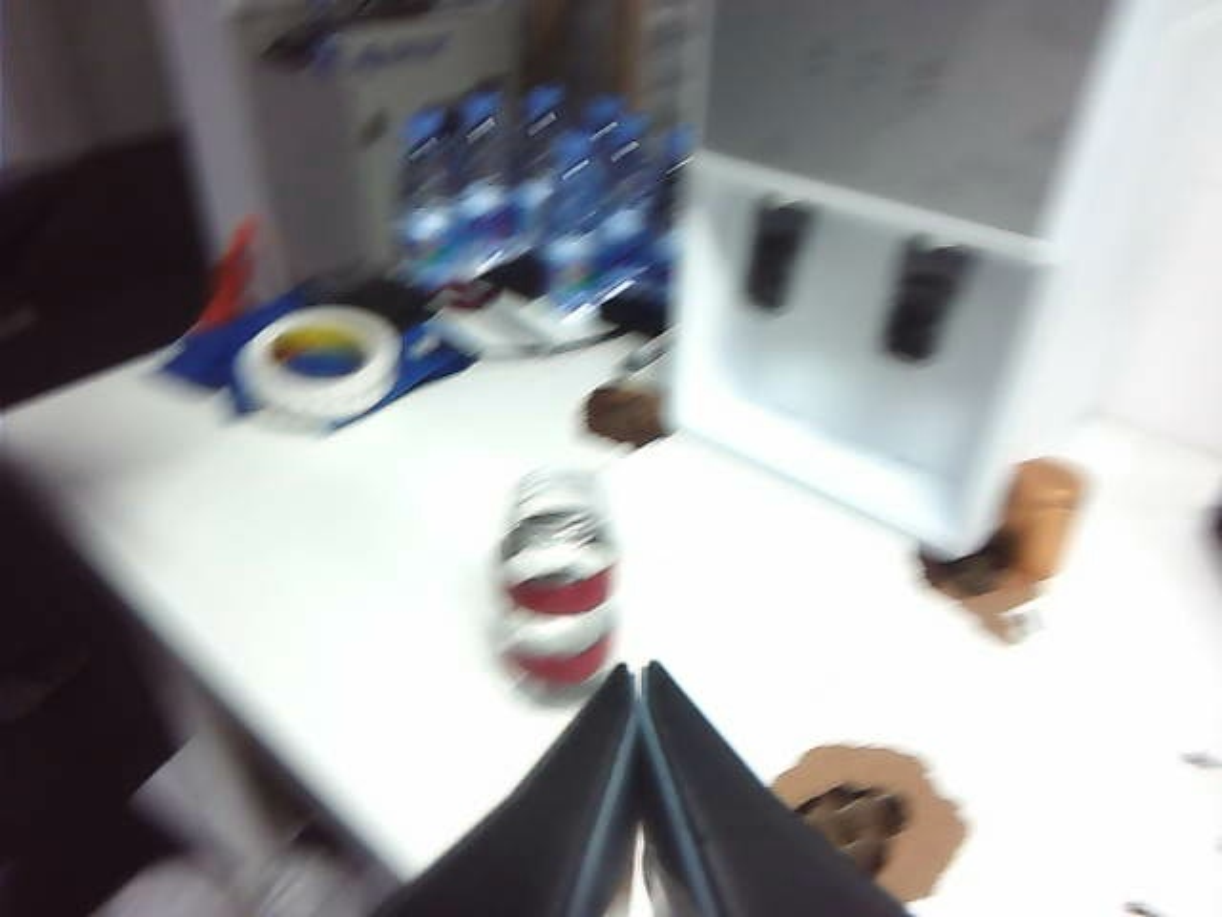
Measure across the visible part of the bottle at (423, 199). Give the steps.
True size ≈ 4.7 cm
Edge pixels: (401, 199), (449, 199)
Size in pixels = 449 − 401 = 48 px
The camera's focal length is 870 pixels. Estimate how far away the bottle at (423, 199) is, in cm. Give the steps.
Distance = focal length × true size / size in pixels = 870 × 4.7 / 48 = 85.2 cm
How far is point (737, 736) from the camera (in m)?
0.474
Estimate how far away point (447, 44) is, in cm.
213.7
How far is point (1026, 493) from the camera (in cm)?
55.9
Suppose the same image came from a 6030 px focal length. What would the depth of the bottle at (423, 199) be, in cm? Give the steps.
Distance = focal length × true size / size in pixels = 6030 × 4.7 / 48 = 590.4 cm
